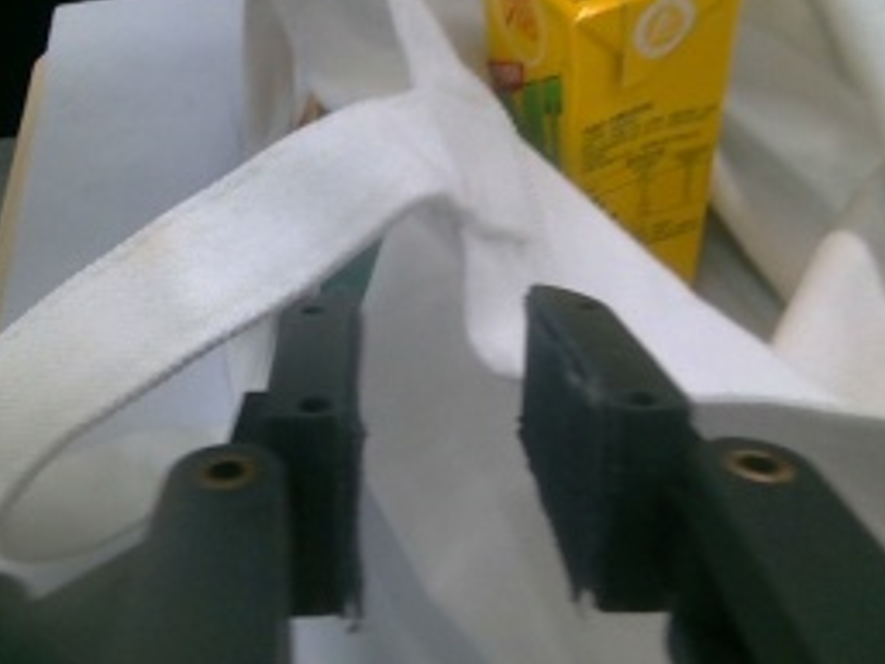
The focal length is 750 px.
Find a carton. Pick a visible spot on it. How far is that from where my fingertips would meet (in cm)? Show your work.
Where the fingertips would meet: pixel (436, 348), depth ≈ 11.2 cm
Carton: pixel (611, 49), depth ≈ 16.7 cm
Ahead = object depth − fingertip depth = 16.7 − 11.2 = 5.5 cm
Right of the fingertips ≈ 4.4 cm
Down from the fingertips ≈ -6.4 cm
Straight-line distance = √(ahead² + right² + down²) = √(5.5² + 4.4² + (-6.4)²) = 9.5 cm
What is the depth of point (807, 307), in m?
0.178
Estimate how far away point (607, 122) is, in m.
0.181
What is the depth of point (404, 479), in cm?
19.4
